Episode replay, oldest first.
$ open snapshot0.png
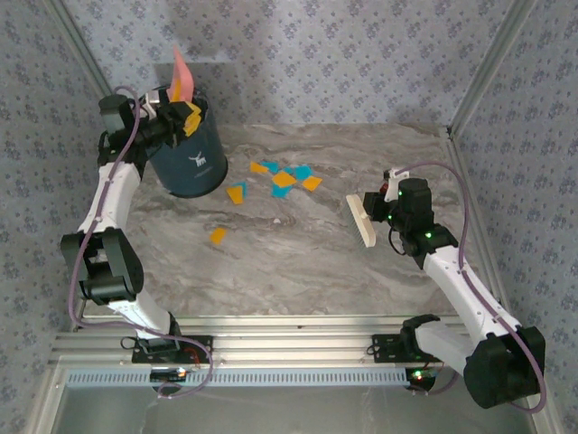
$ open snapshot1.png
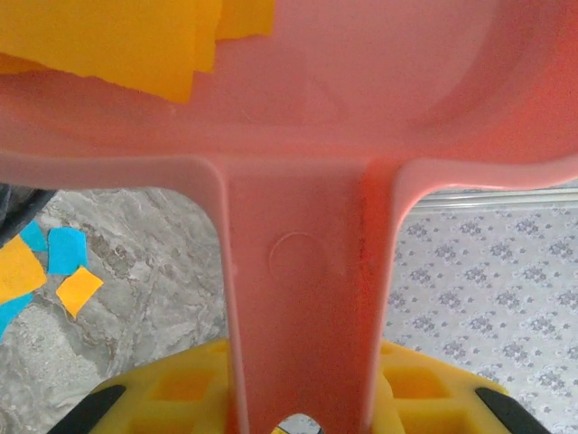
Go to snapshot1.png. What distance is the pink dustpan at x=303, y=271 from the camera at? Roughly 5.5 cm.
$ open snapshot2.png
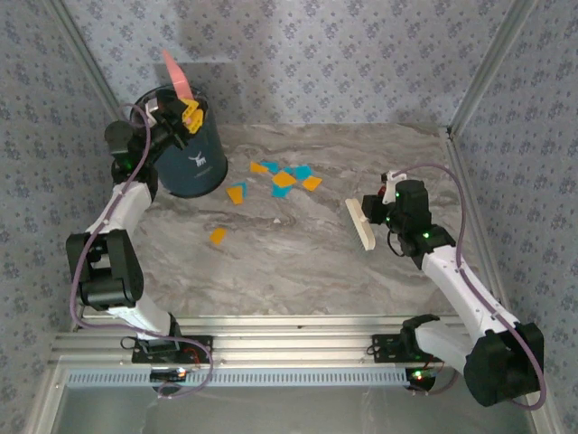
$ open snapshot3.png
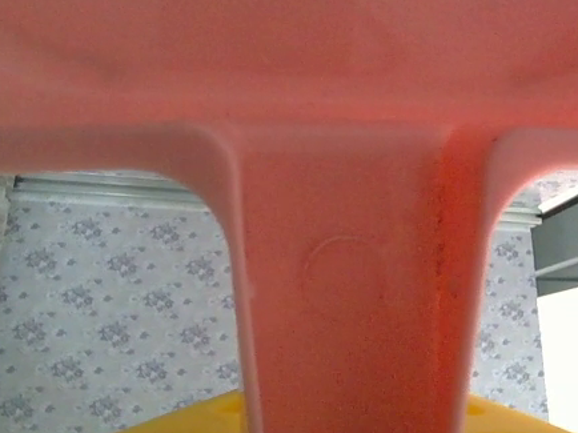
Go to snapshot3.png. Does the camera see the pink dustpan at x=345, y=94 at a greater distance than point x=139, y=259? Nope.
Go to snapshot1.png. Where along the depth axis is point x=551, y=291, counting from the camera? 80.7 cm or so.
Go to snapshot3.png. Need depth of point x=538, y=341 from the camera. Approximately 94.0 cm.
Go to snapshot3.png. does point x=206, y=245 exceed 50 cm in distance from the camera Yep.
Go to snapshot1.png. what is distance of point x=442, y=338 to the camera It's roughly 82.9 cm from the lens.
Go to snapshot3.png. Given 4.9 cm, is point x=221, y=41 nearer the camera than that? Nope.
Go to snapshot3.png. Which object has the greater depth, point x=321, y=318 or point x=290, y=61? point x=290, y=61
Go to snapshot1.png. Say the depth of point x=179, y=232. Maybe 68.7 cm.
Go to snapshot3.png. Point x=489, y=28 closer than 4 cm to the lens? Nope.
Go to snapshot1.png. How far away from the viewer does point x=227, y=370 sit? Point x=227, y=370 sits about 6.7 cm away.
